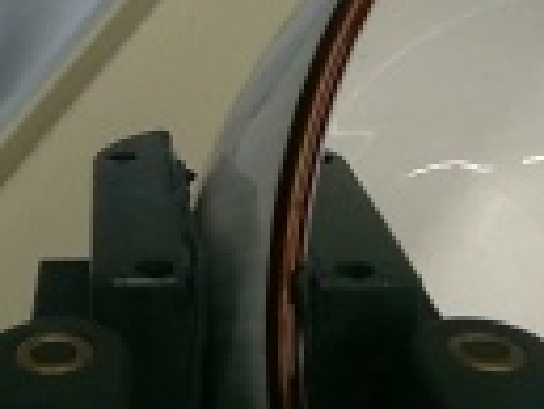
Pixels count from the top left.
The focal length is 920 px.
1. Tell me how far into the scene the surface at <503, 255> sits, measured from the camera. (in cm) Number only.
16
2. In this picture, how far from the camera is the surface at <508, 35> (cm)? Number only.
14
3. Taking depth into account, what's the distance between the surface at <6, 14> and the surface at <246, 246> (cm)? Number only.
20
4. Which is further into the scene, the surface at <52, 204> or the surface at <234, 259>?
surface at <52, 204>
5. Which is the more distant of the surface at <246, 246> and the surface at <6, 14>?
surface at <6, 14>
